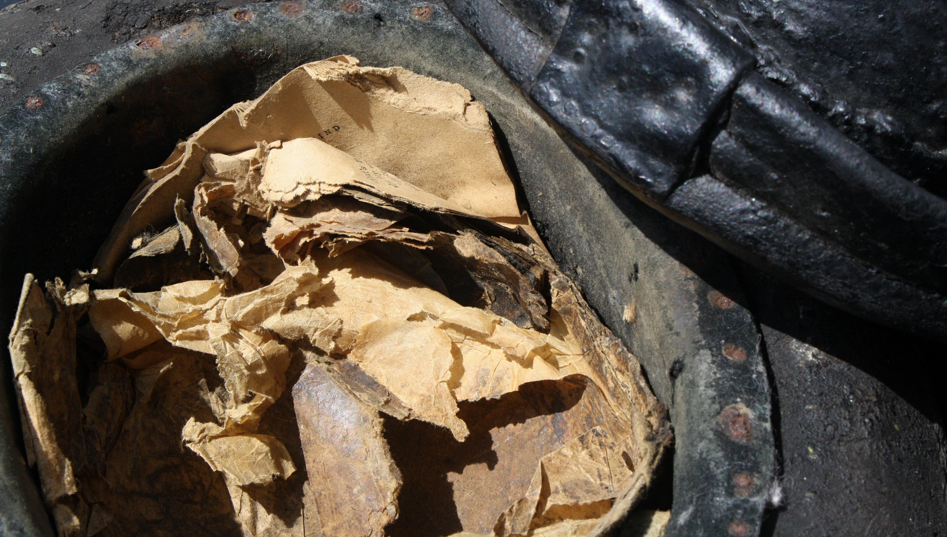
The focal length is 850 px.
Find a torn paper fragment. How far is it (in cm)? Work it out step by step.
Position in the image: (351, 128)
Endpoints: (147, 173), (488, 120)
Size in the image = √((488 - 147)² + (173 - 120)²) = 345 px
Actual size ≈ 13.0 cm
Depth = focal length · actual size / size in the image = 850 · 13.0 / 345 = 32.0 cm
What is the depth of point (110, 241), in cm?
30.8
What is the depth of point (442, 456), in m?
0.293
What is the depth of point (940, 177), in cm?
21.4
